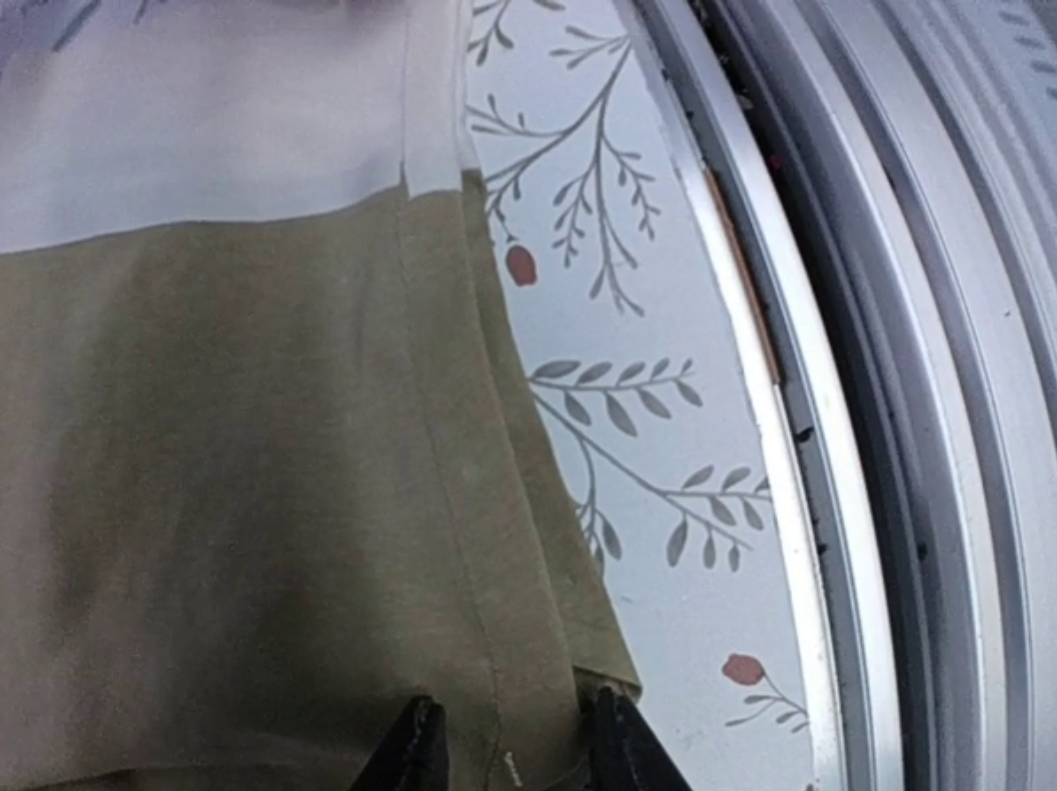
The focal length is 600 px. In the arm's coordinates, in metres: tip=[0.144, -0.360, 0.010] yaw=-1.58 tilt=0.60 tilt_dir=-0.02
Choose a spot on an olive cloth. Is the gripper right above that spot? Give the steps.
Olive cloth: at (266, 512)
Spot straight below the gripper: (521, 721)
Offset right in the image ≈ -0.044 m
Offset up in the image ≈ 0.035 m
Image right, in the arm's axes = (cos(yaw), sin(yaw)) = (cos(-1.58), sin(-1.58)) = (-0.009, -1.000)
Image up, in the arm's axes = (-sin(yaw), cos(yaw)) = (1.000, -0.009)
Move = offset right × image right + offset up × image up = -0.044 × (-0.009, -1.000) + 0.035 × (1.000, -0.009) = (0.035, 0.044) m
Goal = tip + move = (0.144, -0.360) + (0.035, 0.044) = (0.179, -0.316) m
Length of the move = √(0.035² + 0.044²) = 0.056 m
Lined up (within 0.02 m)? 0.056 ≥ 0.02, so no
